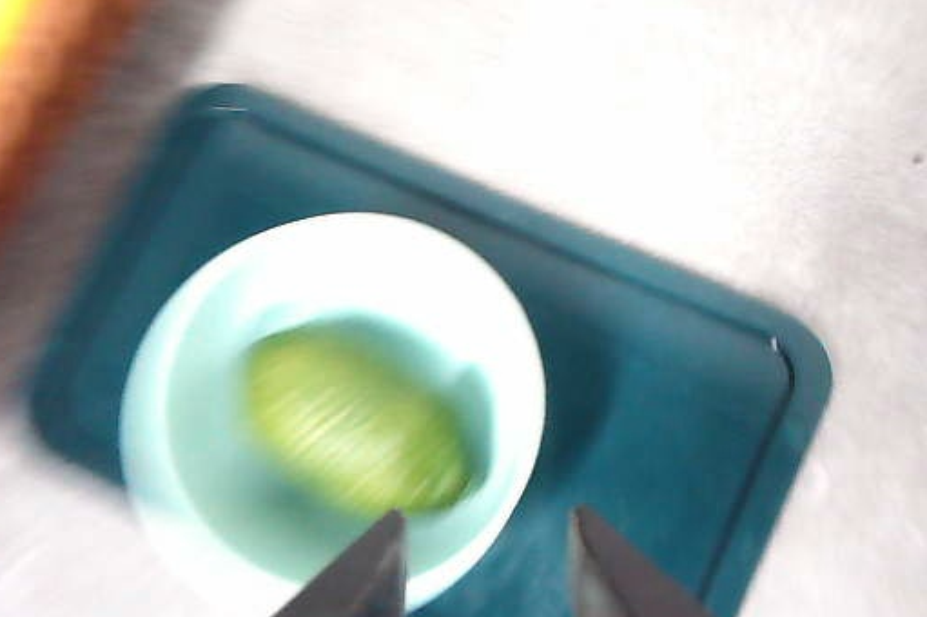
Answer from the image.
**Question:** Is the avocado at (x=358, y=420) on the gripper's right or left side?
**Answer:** I'm going with left.

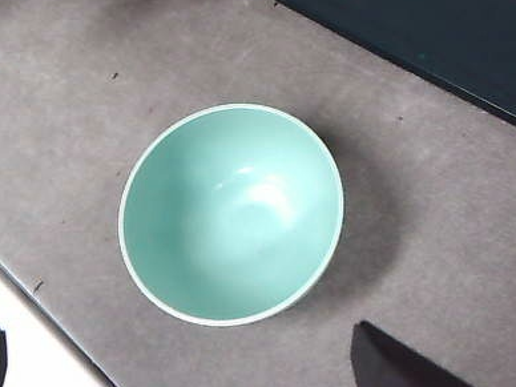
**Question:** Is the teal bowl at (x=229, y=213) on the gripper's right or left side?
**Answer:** I'm going with right.

